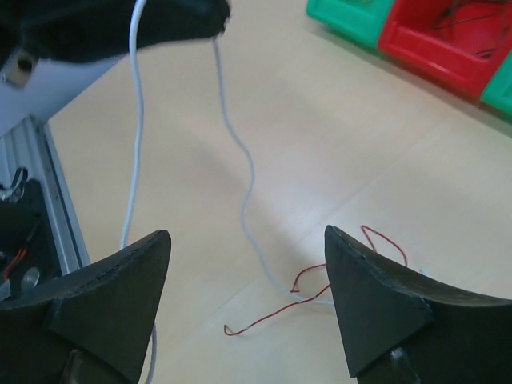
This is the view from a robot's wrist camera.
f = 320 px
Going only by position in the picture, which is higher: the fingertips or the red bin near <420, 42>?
the red bin near <420, 42>
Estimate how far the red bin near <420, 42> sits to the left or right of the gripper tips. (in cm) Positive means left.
-16.4
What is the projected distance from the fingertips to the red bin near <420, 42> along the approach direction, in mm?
226
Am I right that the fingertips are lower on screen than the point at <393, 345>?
no
